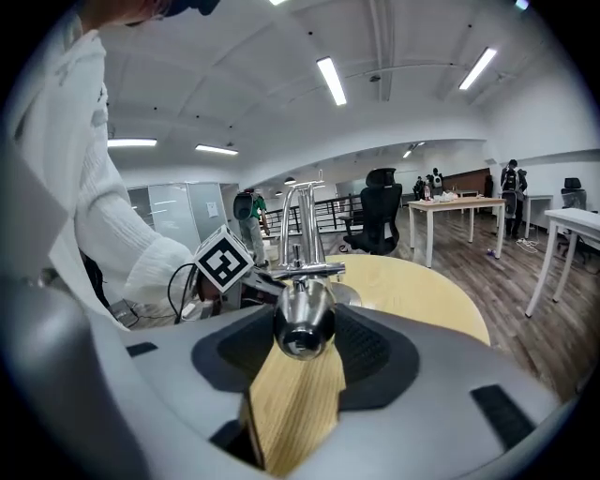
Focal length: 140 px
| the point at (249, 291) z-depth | 0.21 m |
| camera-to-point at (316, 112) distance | 3.33 m |
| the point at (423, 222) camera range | 3.12 m |
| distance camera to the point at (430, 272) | 0.30 m |
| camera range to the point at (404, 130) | 2.60 m |
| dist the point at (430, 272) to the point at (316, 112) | 4.78 m |
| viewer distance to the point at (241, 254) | 0.18 m |
